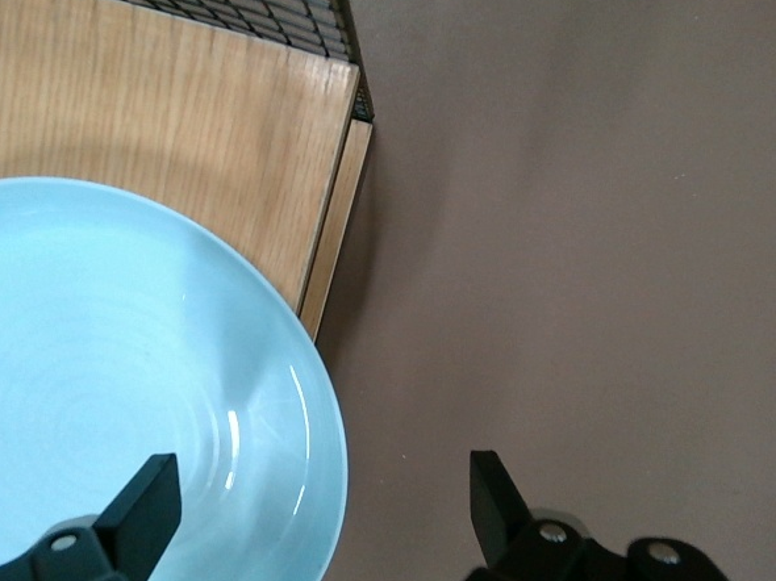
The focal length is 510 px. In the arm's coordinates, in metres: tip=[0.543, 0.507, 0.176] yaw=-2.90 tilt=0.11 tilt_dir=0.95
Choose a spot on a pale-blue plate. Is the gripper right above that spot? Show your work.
Pale-blue plate: at (92, 380)
Going straight down, the gripper lands at: (325, 459)
Offset right in the picture ≈ -0.084 m
Offset up in the picture ≈ 0.021 m
Picture right, in the arm's axes = (cos(yaw), sin(yaw)) = (cos(-2.90), sin(-2.90)) = (-0.971, -0.239)
Picture up, in the arm's axes = (-sin(yaw), cos(yaw)) = (0.239, -0.971)
Move = offset right * picture right + offset up * picture up = -0.084 * (-0.971, -0.239) + 0.021 * (0.239, -0.971) = (0.087, 0.000) m
New position = tip + move = (0.543, 0.507) + (0.087, 0.000) = (0.630, 0.507) m
Distance to move = sqrt(0.087^2 + 0.000^2) = 0.087 m
Lined up (within 0.02 m)? 0.087 >= 0.02, so no
